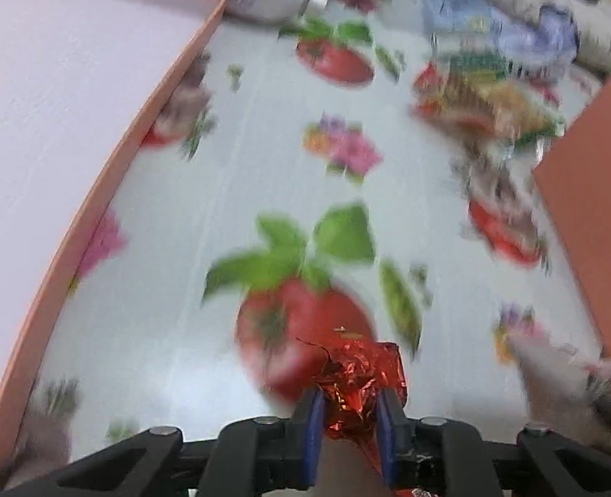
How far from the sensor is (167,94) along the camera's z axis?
268 millimetres

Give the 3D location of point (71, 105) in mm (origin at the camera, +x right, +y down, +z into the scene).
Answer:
(-140, -87, 248)

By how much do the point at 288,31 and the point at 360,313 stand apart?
10.41 inches

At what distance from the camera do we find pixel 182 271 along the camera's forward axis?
0.214m

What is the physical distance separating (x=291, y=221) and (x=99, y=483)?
0.624 feet

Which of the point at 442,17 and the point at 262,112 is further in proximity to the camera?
the point at 442,17

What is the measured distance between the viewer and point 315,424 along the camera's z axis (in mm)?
115

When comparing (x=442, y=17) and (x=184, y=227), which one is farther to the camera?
(x=442, y=17)

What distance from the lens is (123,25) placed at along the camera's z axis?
308 millimetres

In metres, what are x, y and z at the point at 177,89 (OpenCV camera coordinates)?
(-0.085, -0.105, 0.291)

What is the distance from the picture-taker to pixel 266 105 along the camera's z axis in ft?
1.014

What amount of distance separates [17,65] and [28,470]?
24.7 cm

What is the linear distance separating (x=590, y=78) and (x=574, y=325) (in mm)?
580

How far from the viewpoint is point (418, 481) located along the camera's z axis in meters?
0.096

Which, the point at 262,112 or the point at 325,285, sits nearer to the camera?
the point at 325,285

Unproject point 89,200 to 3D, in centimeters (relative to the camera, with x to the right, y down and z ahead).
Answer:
(-9.0, -2.1, 18.2)

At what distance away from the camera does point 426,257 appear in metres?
0.275

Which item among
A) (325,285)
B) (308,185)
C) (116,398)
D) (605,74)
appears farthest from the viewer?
(605,74)

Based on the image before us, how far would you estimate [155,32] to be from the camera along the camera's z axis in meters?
0.314

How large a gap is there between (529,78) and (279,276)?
17.76 inches

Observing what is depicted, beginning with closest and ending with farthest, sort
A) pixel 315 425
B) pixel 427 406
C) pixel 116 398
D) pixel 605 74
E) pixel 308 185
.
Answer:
pixel 315 425, pixel 116 398, pixel 427 406, pixel 308 185, pixel 605 74

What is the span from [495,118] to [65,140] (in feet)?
1.127

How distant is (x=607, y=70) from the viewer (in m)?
0.660
